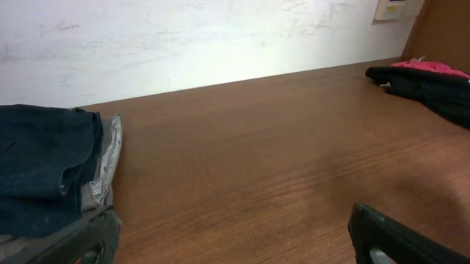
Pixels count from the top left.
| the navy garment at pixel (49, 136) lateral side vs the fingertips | left |
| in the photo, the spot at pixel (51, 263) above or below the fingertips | below |
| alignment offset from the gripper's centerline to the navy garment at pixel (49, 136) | left 26 centimetres, then down 8 centimetres |
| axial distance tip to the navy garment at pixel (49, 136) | 23 centimetres |
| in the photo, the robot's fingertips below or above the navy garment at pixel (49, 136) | below |
